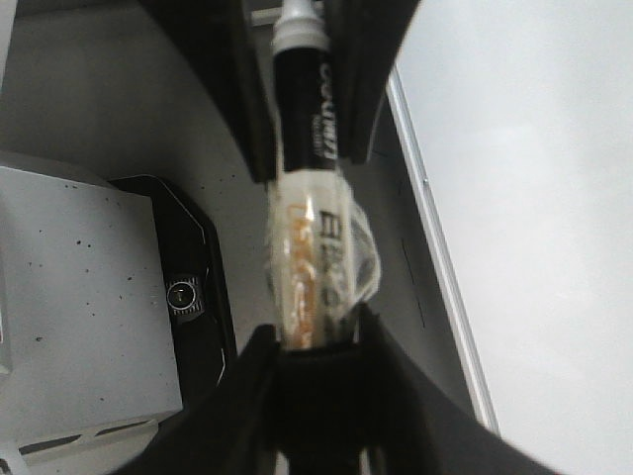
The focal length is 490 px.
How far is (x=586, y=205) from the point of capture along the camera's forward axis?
0.308m

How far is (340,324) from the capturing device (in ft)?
0.350

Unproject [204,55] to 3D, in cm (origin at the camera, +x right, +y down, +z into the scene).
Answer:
(-2.2, -3.4, 9.6)

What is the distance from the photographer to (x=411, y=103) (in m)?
0.418

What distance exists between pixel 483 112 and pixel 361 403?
32.8 centimetres

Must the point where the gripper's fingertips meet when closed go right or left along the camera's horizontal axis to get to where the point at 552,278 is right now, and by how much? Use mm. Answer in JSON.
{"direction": "right", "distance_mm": 157}

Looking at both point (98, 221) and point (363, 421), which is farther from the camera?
point (98, 221)

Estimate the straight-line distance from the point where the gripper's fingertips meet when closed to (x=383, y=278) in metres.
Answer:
0.968

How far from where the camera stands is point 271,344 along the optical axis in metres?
0.105

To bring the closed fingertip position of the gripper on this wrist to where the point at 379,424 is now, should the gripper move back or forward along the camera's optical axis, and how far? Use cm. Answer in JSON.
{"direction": "back", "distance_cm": 4.5}

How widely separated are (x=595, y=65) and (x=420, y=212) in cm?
16.7

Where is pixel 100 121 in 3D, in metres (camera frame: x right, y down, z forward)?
(-0.471, -0.232, 1.083)

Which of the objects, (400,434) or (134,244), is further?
(134,244)

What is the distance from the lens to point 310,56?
0.358 feet

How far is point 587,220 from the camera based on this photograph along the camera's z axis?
30.8cm

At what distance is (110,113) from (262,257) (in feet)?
1.534

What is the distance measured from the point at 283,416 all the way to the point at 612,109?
0.301 m

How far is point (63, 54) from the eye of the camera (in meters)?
1.108

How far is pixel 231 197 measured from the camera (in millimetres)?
1082

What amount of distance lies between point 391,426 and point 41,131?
1186 mm

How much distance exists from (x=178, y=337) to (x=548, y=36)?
0.740 m

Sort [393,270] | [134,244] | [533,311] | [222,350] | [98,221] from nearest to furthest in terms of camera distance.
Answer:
1. [533,311]
2. [98,221]
3. [134,244]
4. [222,350]
5. [393,270]

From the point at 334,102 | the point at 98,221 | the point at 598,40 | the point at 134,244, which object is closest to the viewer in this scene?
the point at 334,102

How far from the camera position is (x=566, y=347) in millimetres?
323

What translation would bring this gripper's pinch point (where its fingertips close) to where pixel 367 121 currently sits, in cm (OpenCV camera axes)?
(1.0, -5.7, 0.1)

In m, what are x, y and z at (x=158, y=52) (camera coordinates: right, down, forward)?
(-0.357, -0.400, 1.132)

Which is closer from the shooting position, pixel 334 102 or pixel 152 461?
pixel 152 461
